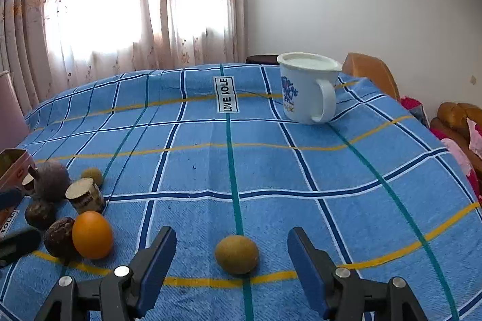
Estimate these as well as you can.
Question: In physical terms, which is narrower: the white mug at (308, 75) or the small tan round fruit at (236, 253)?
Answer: small tan round fruit

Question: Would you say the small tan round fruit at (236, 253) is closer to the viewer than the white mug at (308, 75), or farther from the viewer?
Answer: closer

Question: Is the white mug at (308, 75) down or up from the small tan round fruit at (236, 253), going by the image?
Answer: up

